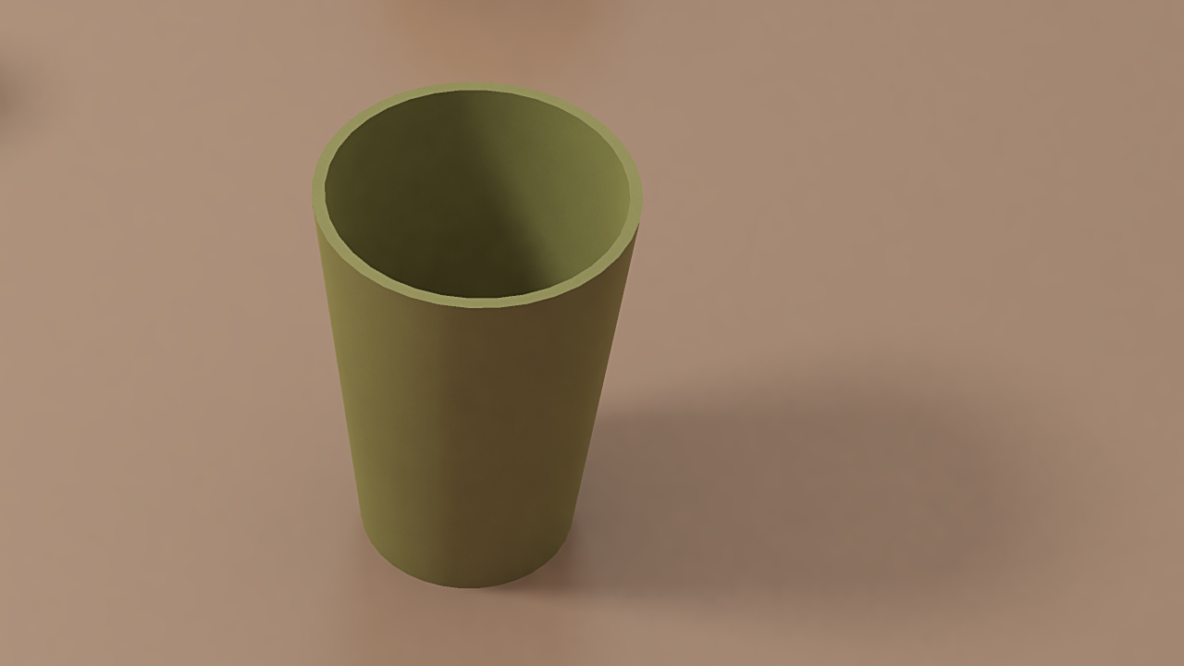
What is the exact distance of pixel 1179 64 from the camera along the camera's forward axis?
105.1cm

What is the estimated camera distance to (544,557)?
0.901 m

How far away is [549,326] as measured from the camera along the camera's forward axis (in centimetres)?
82.4

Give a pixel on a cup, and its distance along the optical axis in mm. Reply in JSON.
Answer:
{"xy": [465, 372], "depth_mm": 830}

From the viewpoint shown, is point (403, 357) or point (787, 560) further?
point (787, 560)

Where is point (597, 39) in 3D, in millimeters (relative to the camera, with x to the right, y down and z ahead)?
(1, -84, 1046)

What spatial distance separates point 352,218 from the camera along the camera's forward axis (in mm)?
865

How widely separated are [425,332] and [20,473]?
14.8cm

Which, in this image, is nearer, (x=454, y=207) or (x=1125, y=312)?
(x=454, y=207)

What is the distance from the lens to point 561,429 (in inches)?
33.89

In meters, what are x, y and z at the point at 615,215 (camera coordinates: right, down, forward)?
(0.006, -0.028, 0.856)

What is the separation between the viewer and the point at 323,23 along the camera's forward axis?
3.430 feet

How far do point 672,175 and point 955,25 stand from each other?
10.8cm

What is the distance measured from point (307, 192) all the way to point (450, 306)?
19.1 cm

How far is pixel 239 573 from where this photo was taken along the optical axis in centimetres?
89.7

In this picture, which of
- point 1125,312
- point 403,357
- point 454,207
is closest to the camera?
point 403,357

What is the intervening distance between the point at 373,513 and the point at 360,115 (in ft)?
0.337

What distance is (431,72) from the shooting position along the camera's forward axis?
1033 millimetres
